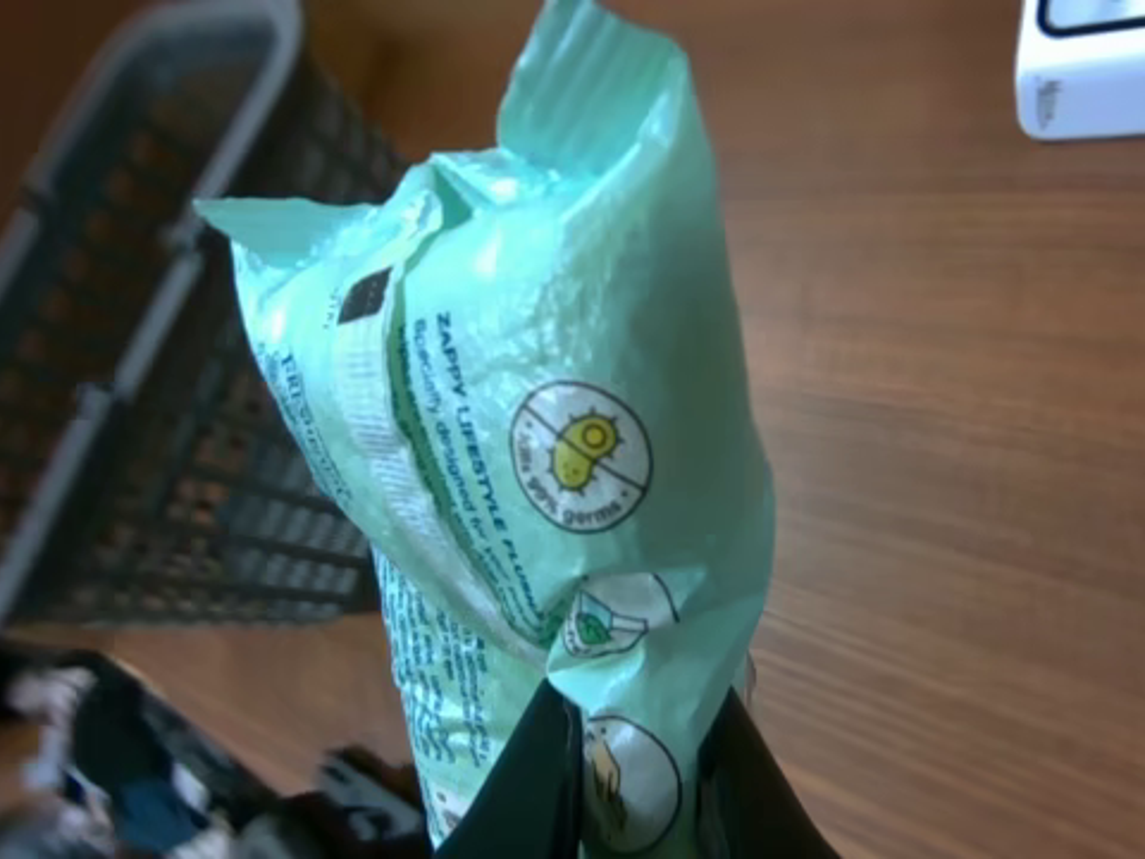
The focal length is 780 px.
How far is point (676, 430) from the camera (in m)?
0.076
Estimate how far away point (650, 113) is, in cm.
7.9
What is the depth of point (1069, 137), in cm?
47.9
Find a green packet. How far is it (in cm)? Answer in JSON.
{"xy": [492, 318], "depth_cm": 7.7}
